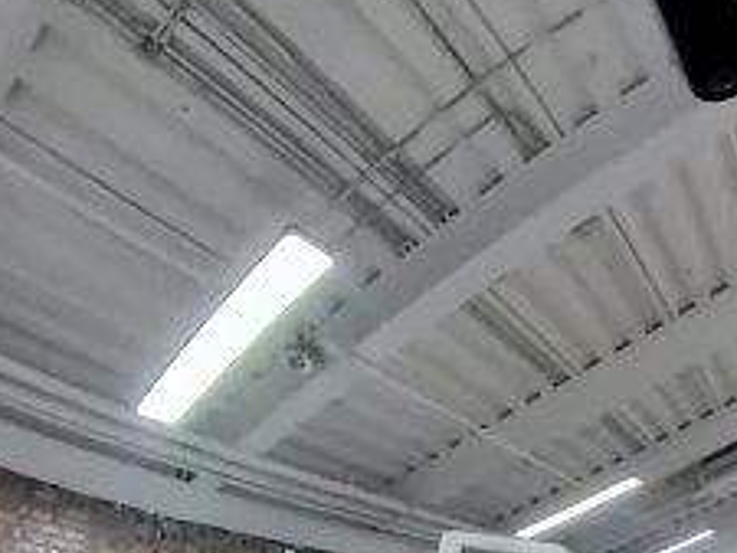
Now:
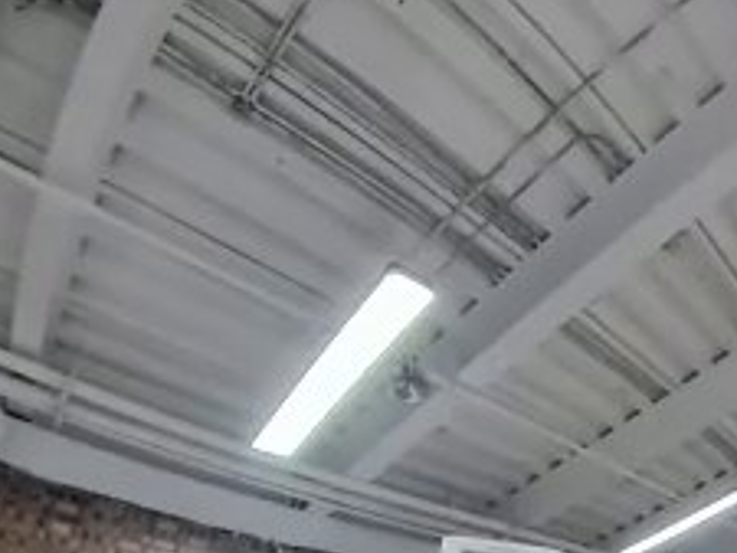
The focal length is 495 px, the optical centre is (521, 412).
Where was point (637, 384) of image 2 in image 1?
[538, 367]
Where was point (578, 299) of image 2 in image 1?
[483, 277]
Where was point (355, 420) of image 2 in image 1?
[246, 388]
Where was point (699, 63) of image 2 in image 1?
[625, 53]
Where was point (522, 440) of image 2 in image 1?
[420, 417]
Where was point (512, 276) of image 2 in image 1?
[419, 249]
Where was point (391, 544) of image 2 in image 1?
[282, 520]
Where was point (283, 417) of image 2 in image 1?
[168, 381]
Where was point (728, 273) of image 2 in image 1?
[635, 264]
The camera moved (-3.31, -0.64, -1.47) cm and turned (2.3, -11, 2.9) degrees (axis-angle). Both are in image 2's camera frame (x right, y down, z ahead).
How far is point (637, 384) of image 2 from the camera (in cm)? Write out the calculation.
In image 1: (538, 367)
Lens distortion: small
With the camera's turn undone = (538, 367) rotated by (-2.3, 11, -2.9) degrees = (633, 383)
Parallax in x = 633 - 637 = -4 px, too small to triangulate
Depth: about 327.1 cm
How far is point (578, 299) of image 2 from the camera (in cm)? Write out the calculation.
In image 1: (483, 277)
Lens distortion: small
With the camera's turn undone = (483, 277) rotated by (-2.3, 11, -2.9) degrees = (572, 298)
Parallax in x = 572 - 578 = -6 px, too small to triangulate
Depth: about 217.7 cm
